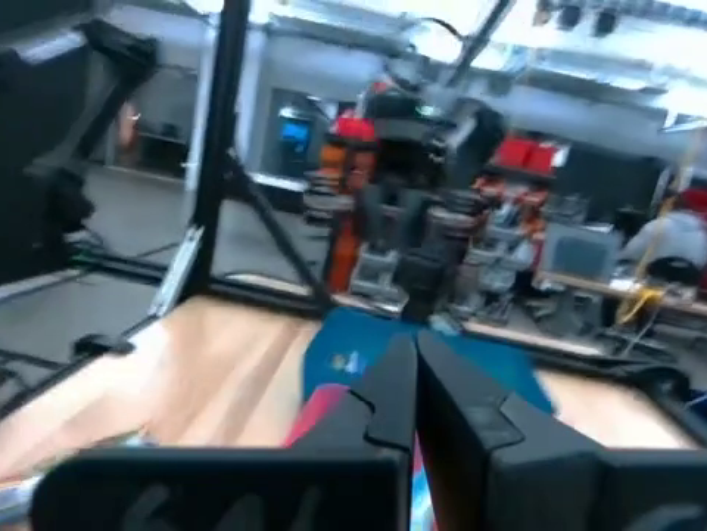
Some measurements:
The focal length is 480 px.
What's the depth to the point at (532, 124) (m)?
4.4
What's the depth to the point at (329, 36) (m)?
4.6
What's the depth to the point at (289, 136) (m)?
4.8
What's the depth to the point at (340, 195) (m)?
0.5
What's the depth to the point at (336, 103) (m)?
4.7
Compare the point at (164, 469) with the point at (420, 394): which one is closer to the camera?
point at (164, 469)
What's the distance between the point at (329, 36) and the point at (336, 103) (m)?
0.6
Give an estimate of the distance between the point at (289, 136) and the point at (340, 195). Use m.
4.5
